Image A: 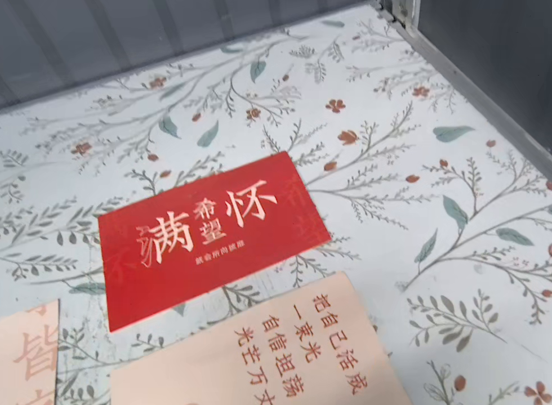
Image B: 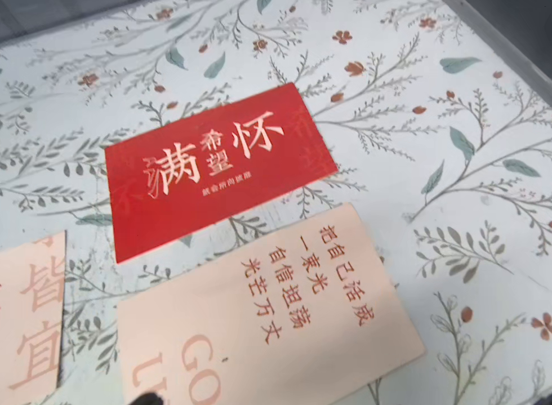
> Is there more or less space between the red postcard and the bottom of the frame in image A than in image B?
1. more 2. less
2
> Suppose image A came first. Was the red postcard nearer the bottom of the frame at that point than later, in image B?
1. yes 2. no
1
